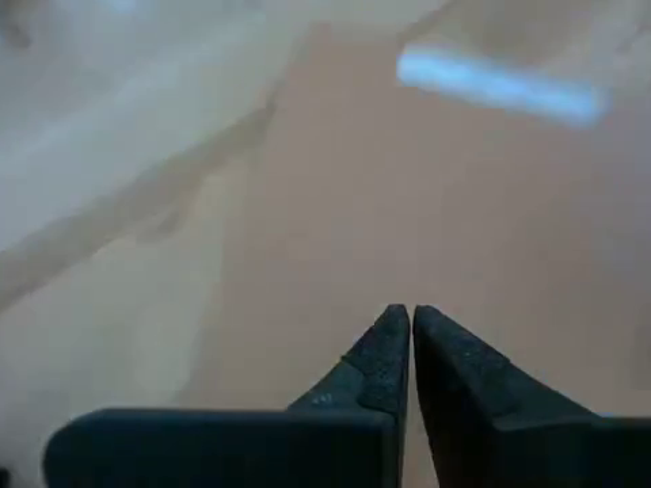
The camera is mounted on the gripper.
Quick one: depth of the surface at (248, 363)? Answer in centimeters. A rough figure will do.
13cm.

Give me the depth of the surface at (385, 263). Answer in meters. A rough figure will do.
0.13m.

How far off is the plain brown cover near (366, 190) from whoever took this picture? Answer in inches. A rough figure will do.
6in.

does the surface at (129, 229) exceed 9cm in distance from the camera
Yes.

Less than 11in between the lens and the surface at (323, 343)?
Yes.

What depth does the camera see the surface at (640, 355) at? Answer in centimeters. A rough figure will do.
13cm.

